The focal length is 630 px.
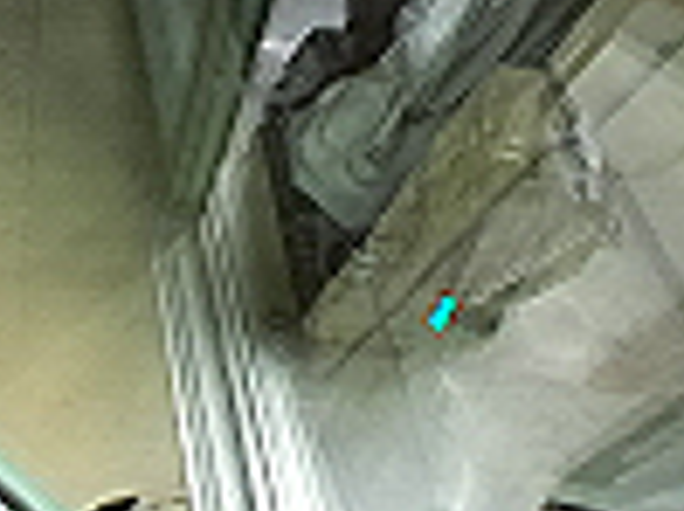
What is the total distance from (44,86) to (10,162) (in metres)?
0.252

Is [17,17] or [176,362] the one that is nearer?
[176,362]

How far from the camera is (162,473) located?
3.666 feet

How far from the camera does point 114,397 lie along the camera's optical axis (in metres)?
1.192

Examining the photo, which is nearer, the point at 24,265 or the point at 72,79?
the point at 24,265

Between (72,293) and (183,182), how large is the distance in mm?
325

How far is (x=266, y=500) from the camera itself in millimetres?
1053

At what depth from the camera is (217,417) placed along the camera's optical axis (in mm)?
1114

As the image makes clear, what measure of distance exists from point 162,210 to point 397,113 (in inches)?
21.45

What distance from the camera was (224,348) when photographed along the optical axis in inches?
46.58

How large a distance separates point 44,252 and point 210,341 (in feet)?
1.316

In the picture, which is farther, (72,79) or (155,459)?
(72,79)

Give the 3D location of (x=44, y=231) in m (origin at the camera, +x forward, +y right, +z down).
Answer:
(1.254, -0.628, -0.050)

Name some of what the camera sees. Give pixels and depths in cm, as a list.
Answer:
- metal threshold (224, 369): 116.7 cm

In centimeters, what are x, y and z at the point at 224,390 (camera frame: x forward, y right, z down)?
(114.7, -21.8, 24.9)

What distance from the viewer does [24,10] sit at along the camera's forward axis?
1.540 m

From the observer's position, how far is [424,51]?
115.3cm

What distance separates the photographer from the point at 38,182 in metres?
1.298
